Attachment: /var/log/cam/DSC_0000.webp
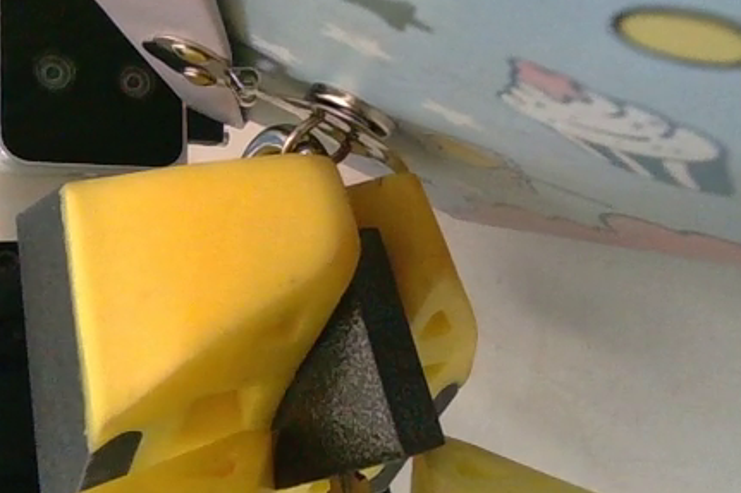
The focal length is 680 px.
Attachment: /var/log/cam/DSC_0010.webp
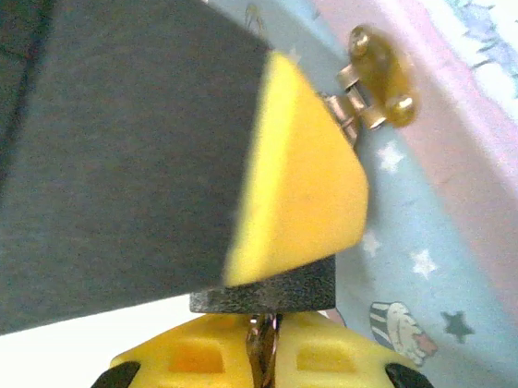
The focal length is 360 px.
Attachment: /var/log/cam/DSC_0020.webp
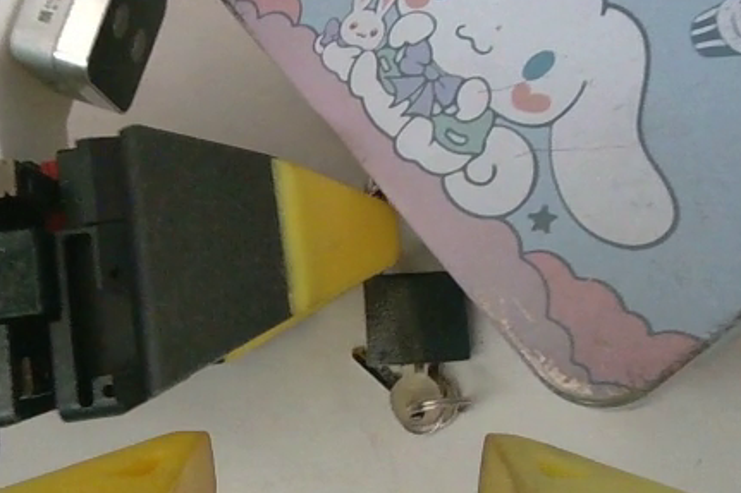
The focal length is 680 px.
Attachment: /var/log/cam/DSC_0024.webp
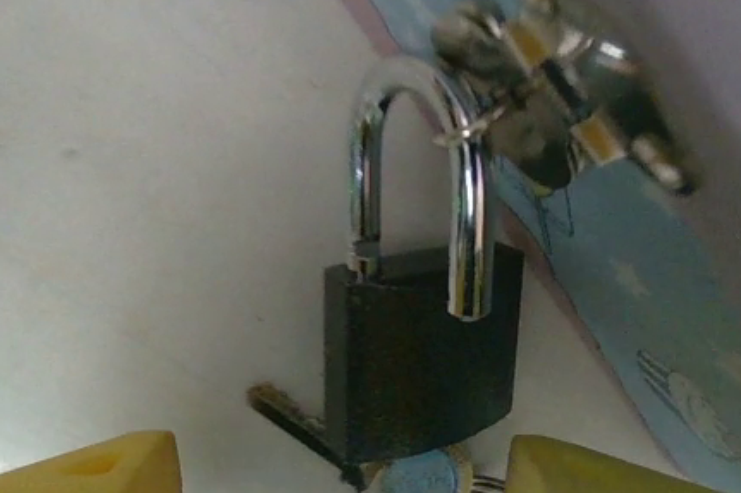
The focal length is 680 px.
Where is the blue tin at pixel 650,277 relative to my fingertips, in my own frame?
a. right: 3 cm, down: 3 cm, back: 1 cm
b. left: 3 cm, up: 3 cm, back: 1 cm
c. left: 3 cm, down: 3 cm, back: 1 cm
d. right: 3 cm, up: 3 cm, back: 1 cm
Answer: d
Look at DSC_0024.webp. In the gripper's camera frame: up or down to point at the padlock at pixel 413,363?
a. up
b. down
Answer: a
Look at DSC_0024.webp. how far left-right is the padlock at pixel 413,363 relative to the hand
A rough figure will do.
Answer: Right: 1 cm
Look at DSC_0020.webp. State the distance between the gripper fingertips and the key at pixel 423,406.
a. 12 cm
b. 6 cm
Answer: a
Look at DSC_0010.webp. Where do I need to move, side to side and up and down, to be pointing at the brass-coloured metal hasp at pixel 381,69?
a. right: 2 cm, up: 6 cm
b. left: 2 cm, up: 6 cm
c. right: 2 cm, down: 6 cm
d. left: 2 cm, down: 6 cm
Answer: a
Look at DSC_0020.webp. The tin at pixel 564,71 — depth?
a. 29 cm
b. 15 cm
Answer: b
